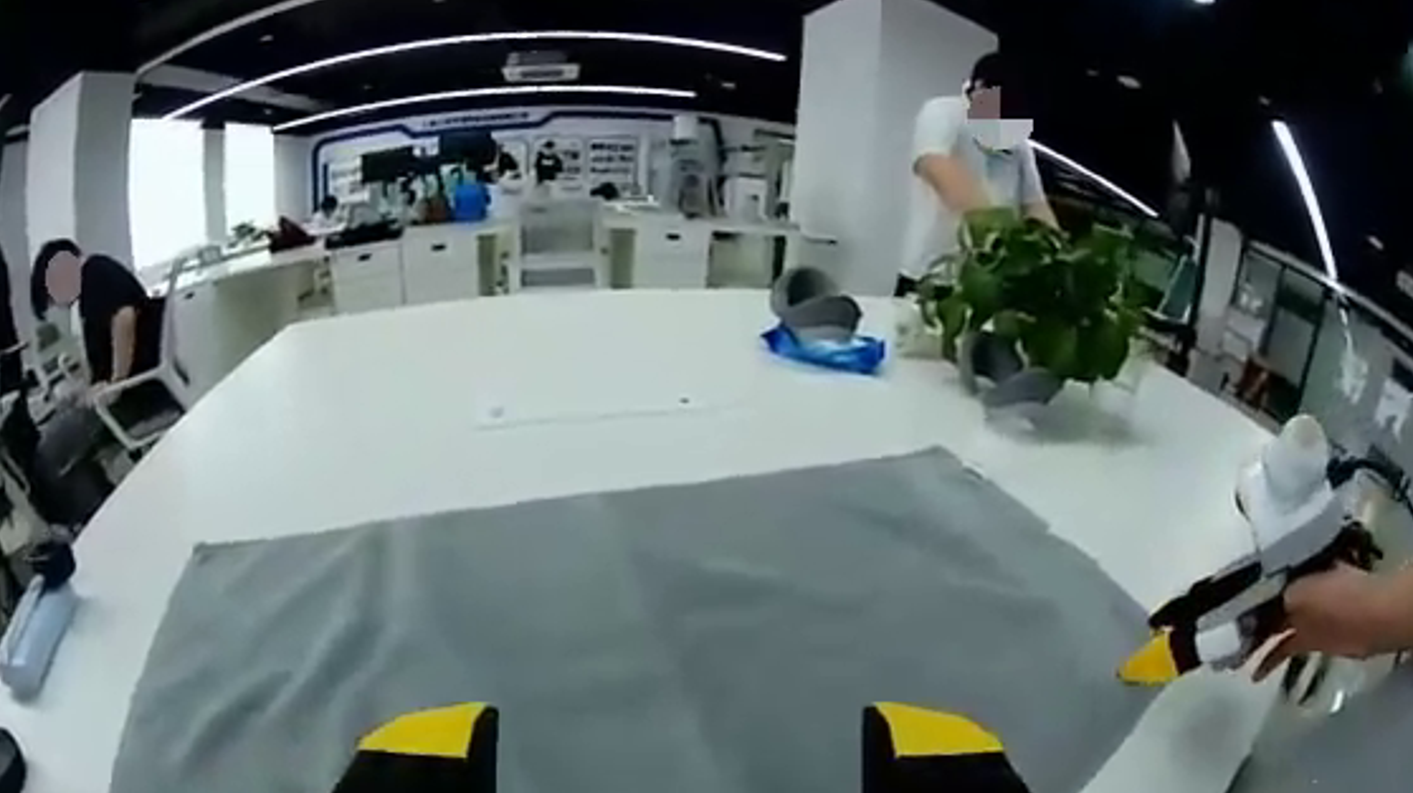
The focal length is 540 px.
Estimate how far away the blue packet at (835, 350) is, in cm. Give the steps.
Real size: about 17.9 cm
Edges: (762, 341), (885, 357)
Size in the image = sqrt((885 - 762)^2 + (357 - 341)^2) = 124 px
Distance = focal length * real size / size in the image = 540 * 17.9 / 124 = 78.0 cm
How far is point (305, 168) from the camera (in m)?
4.533
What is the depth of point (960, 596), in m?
0.330
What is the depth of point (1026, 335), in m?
0.622
